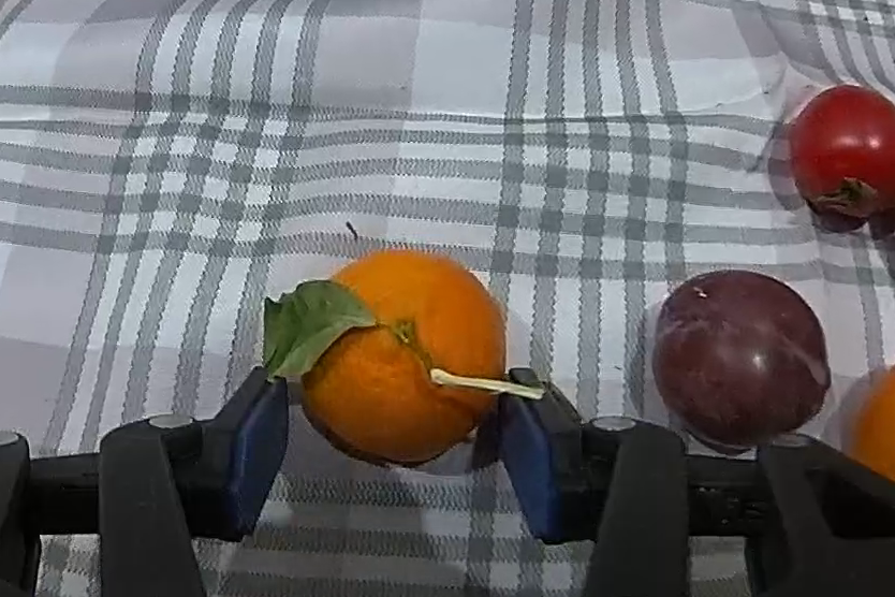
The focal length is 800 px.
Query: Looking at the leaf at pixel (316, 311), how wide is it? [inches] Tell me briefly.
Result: About 0.8in across.
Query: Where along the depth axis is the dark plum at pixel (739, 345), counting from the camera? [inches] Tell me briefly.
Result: Its depth is about 5.9in.
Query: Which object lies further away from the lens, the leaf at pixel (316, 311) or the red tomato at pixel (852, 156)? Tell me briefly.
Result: The red tomato is further.
